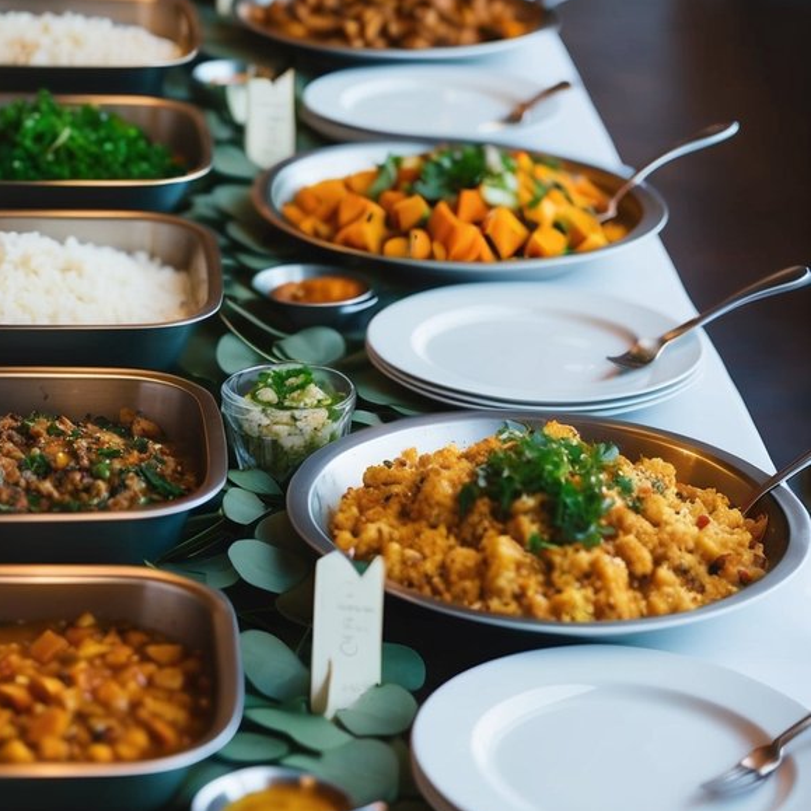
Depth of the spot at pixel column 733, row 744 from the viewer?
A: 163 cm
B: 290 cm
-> A
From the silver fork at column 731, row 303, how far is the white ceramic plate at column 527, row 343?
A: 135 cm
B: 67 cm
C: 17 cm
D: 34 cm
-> C
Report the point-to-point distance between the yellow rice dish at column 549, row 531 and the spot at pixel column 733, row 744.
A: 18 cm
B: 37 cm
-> A
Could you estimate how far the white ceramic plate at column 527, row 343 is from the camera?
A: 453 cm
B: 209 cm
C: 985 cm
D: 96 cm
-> B
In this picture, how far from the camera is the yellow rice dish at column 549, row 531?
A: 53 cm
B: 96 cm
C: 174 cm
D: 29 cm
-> C
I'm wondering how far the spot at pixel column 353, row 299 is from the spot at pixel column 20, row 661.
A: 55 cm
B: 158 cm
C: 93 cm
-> A
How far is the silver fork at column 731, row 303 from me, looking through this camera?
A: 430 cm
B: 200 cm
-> B
